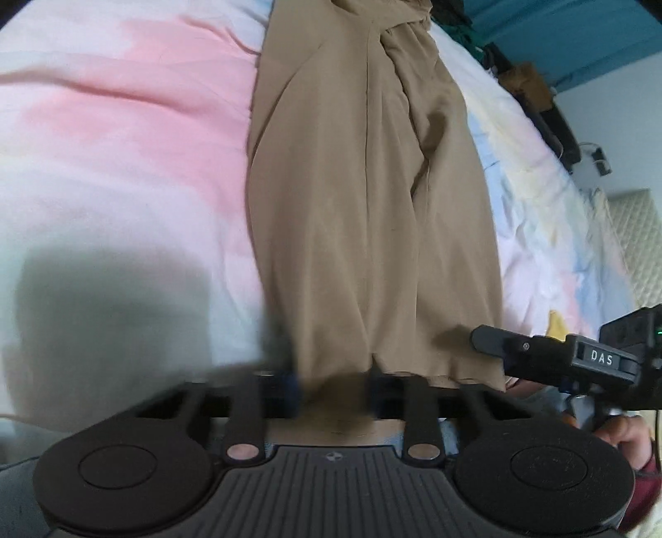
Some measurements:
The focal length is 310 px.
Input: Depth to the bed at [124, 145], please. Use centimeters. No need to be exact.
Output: About 10 centimeters from the camera.
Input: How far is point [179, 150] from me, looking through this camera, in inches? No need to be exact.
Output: About 5 inches.
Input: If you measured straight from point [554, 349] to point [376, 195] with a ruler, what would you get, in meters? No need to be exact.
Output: Roughly 0.17 meters in a straight line.
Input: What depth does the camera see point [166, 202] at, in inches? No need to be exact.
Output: The camera is 4 inches from point [166, 202].
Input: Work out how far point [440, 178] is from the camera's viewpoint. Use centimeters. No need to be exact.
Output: Its depth is about 23 centimeters.
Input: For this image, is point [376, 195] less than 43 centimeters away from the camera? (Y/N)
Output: Y
